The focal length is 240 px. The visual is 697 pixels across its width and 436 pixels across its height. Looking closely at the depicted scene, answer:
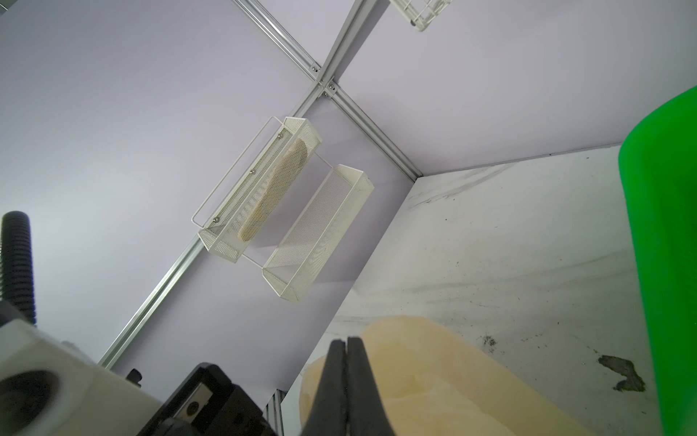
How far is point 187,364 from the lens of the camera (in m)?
0.61

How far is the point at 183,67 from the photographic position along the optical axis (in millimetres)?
582

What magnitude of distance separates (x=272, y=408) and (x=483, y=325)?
0.61 meters

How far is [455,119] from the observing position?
51.4 centimetres

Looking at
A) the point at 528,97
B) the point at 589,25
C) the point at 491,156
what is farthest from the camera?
the point at 491,156

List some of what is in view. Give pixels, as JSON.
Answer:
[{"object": "green basket", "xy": [664, 226]}]

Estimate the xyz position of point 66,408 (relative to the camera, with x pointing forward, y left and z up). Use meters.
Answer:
(0.087, 0.099, -0.066)

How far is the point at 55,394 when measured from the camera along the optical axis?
0.09m

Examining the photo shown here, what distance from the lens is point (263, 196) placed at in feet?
1.68

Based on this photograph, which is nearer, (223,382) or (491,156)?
(223,382)

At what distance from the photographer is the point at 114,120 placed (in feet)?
1.77

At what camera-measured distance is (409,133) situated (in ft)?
2.15

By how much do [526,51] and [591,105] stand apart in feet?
0.37

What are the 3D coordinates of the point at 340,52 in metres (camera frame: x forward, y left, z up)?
(0.540, 0.008, 0.326)

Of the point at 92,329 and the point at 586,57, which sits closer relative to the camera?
the point at 586,57

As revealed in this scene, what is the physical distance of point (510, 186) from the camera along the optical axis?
449 millimetres

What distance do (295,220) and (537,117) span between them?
552 mm

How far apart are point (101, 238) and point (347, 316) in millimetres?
584
